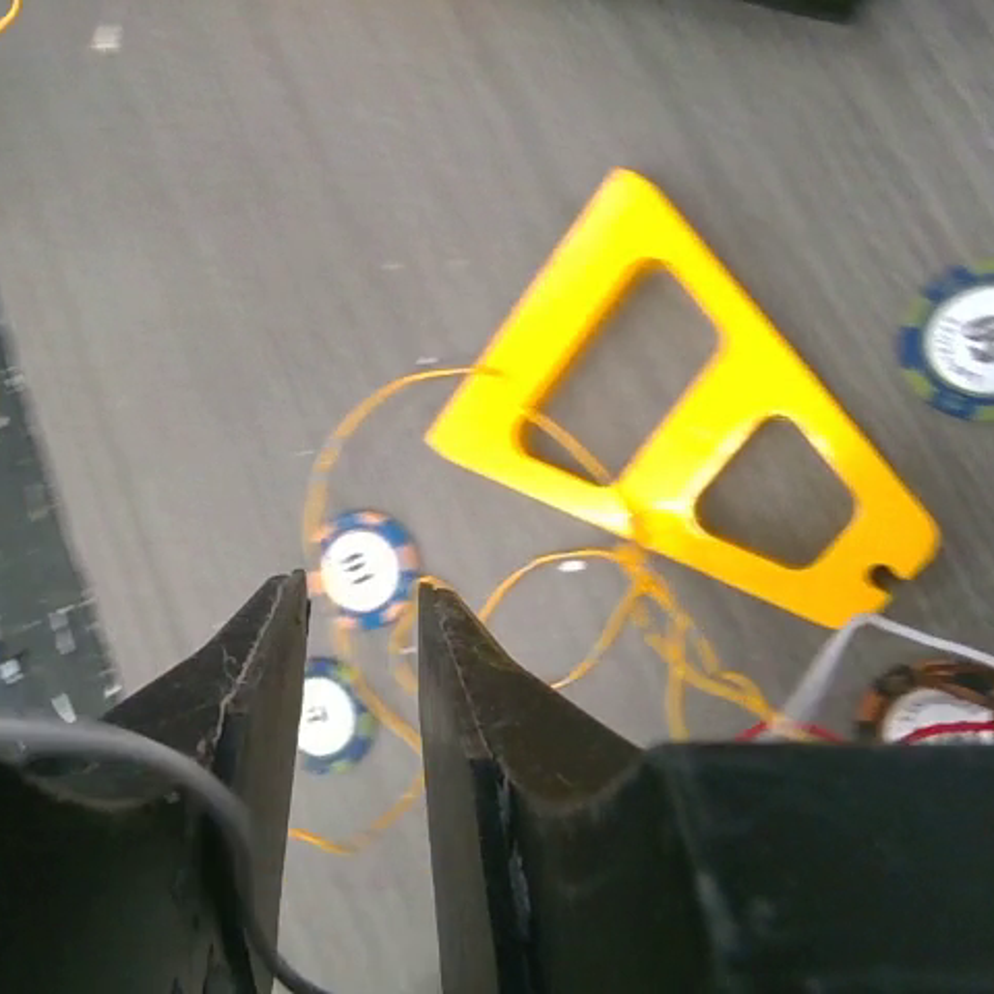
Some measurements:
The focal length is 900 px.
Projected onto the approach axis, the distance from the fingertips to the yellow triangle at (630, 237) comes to 130 mm.
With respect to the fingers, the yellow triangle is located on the right.
